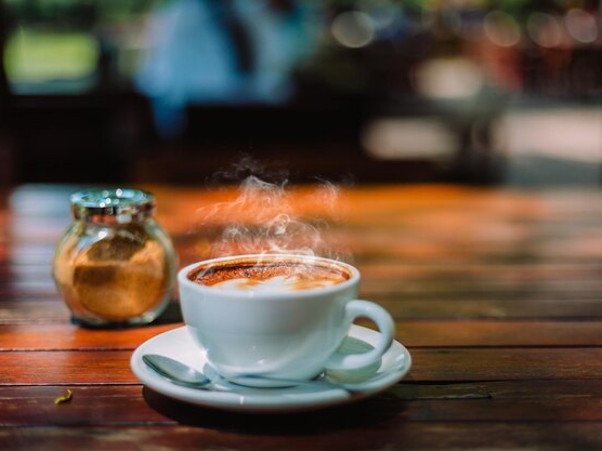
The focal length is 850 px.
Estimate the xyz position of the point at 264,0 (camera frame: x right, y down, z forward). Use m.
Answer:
(-0.27, -1.66, 6.31)

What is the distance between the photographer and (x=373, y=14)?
38.9ft

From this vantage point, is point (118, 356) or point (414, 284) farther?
point (414, 284)

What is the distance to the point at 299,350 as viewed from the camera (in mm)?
629

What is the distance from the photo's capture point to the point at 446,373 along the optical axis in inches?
28.3

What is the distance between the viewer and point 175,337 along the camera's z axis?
0.74m

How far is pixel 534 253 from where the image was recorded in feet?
4.09

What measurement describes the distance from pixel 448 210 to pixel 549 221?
0.19m

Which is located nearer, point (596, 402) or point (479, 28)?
point (596, 402)

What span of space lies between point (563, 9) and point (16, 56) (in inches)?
350

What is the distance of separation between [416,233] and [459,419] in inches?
31.5

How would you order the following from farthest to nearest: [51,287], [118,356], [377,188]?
1. [377,188]
2. [51,287]
3. [118,356]

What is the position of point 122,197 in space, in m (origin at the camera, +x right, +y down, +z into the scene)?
(-0.18, -0.03, 0.88)

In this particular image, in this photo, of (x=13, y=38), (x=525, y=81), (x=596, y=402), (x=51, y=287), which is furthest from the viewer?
(x=525, y=81)

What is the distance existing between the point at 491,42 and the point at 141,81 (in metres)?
6.84

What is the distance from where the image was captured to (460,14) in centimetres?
1185

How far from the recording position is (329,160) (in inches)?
168

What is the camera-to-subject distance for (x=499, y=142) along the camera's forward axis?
19.2 ft

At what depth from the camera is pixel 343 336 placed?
0.67 m

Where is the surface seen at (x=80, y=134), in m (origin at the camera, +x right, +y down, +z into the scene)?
(-1.30, -0.54, 5.05)

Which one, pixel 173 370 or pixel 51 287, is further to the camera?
pixel 51 287

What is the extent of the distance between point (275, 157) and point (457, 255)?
305 centimetres

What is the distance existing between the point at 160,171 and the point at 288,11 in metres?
2.34
